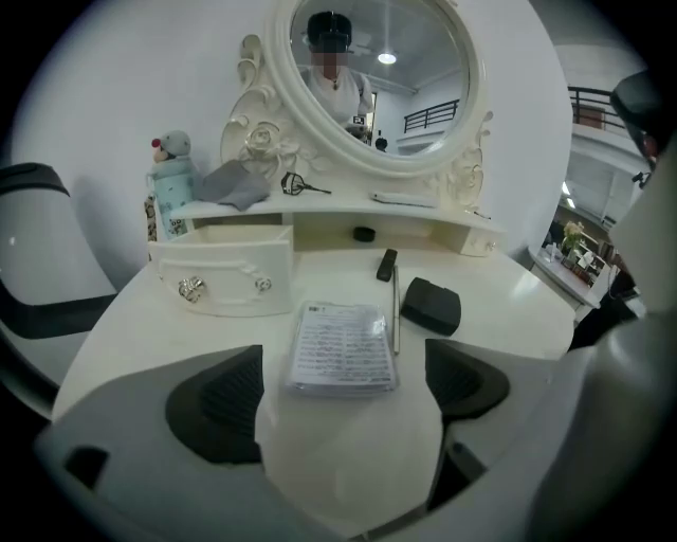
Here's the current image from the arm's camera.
Camera distance of the surface at [273, 182]? Roughly is fine. Tell me briefly. It's about 274 millimeters away.
please estimate depth for the surface at [459, 236]
Roughly is fine. Tell me briefly. Somewhere near 344 millimeters.
What's the distance to the surface at [252, 158] from the camera position? Roughly is fine. Tell me briefly. I'd say 238 millimeters.
